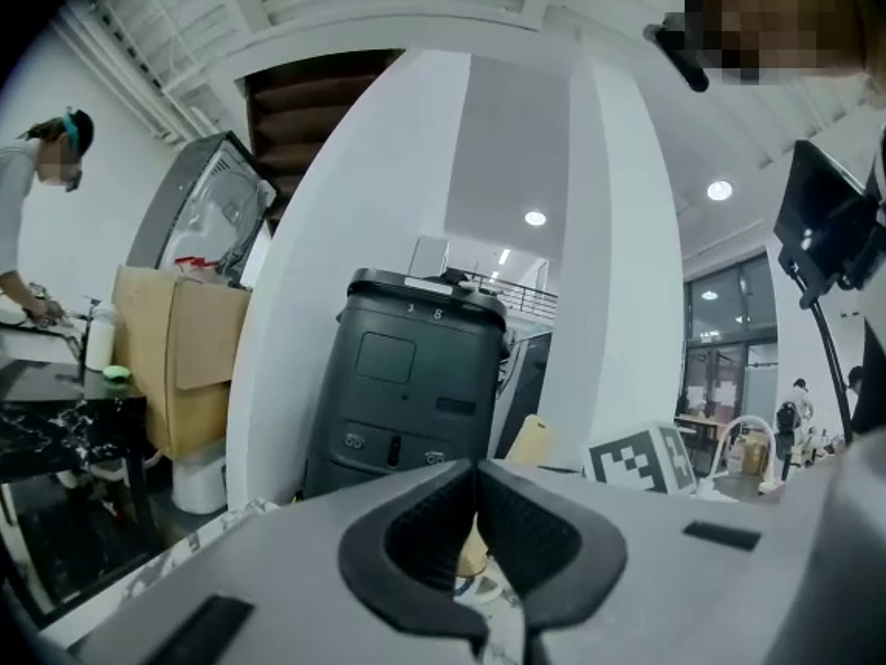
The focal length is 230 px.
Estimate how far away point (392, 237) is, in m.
1.273
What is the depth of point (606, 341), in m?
0.367
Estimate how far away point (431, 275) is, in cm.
187.2
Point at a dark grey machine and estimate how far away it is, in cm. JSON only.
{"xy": [406, 383], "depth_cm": 62.1}
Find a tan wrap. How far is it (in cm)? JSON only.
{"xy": [532, 439], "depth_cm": 27.4}
